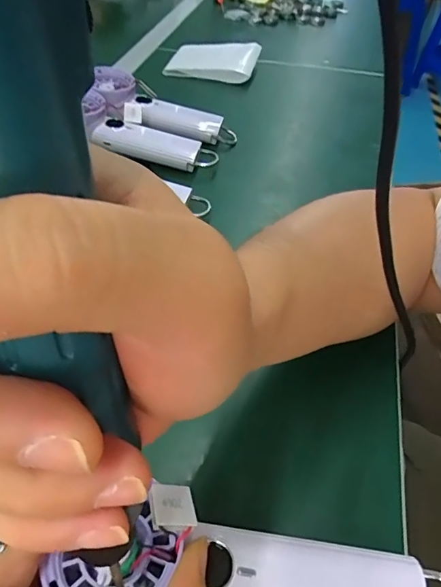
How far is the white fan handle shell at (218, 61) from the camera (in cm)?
69.1
